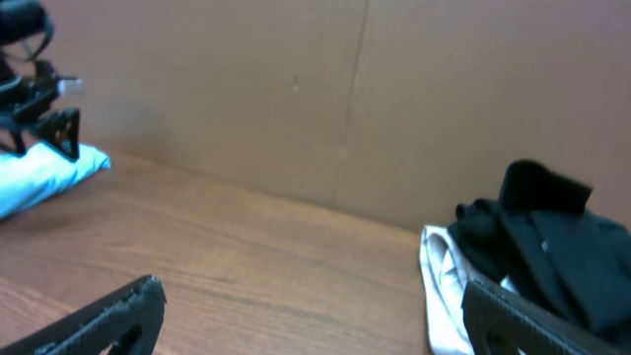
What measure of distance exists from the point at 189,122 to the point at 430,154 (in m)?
0.482

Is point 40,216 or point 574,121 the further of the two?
point 40,216

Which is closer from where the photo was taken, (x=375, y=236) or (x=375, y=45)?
(x=375, y=45)

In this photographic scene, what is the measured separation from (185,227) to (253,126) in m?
0.227

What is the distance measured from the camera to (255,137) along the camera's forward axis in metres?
0.641

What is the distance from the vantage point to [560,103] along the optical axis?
47.2 centimetres

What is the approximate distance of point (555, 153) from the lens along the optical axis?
1.660ft

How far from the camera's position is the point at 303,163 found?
64.0cm

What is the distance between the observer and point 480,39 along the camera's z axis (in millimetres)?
461

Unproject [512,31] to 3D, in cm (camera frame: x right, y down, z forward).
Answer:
(28.1, -20.4, 44.6)

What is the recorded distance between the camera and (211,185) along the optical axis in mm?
690

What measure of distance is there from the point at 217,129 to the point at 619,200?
72.0 cm

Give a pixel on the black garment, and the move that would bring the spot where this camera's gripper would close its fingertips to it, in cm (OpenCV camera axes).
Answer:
(565, 249), offset (26.7, 4.3, 23.9)

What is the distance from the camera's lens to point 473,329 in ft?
0.293

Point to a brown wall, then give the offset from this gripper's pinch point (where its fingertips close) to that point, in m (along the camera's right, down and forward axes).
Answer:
[325, 89], offset (0.023, -0.186, 0.462)

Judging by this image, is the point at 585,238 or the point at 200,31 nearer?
the point at 585,238

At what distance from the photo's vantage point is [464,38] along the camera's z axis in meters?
0.466

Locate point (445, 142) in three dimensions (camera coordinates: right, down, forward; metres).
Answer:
(0.226, -0.057, 0.545)

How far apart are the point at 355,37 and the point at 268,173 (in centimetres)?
31.5
